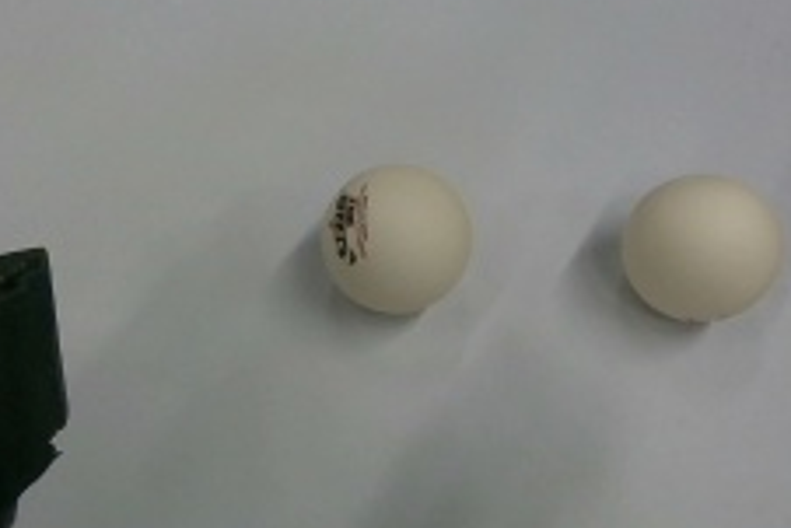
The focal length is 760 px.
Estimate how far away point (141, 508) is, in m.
0.18
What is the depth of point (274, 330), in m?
0.21
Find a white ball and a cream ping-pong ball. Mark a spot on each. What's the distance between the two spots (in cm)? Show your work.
White ball: at (701, 236), depth ≈ 18.9 cm
Cream ping-pong ball: at (397, 225), depth ≈ 18.8 cm
Gap across the image ≈ 7.6 cm
Depth gap = 18.9 - 18.8 = 0.1 cm
Distance = √(gap across the image² + depth gap²) = √(7.6² + 0.1²) = 7.6 cm
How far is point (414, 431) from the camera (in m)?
0.20
